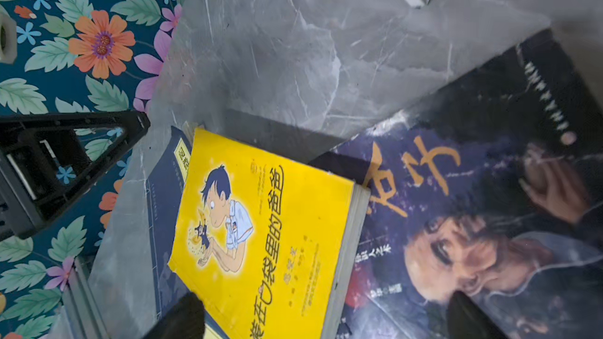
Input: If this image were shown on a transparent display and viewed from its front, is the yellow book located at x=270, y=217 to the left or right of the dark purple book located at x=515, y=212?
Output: left
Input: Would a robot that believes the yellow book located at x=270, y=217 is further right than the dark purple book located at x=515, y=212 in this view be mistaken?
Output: yes
